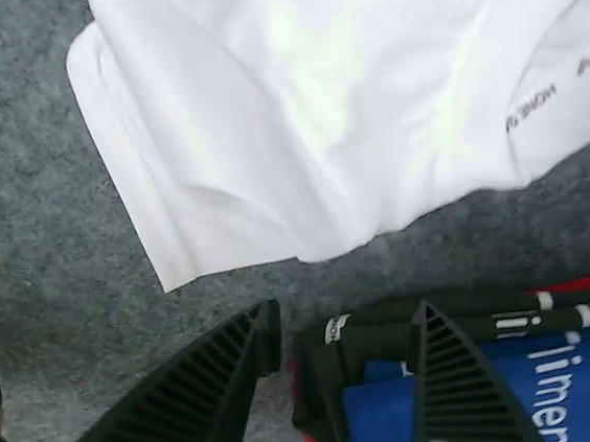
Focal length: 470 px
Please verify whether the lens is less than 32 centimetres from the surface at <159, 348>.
yes
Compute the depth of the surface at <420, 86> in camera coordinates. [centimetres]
approx. 18.2 centimetres
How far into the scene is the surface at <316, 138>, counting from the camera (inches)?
approx. 7.5 inches
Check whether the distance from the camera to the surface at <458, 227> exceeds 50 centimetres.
no
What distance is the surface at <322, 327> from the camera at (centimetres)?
approx. 22.2 centimetres
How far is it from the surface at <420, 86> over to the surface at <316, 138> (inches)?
approx. 1.8 inches
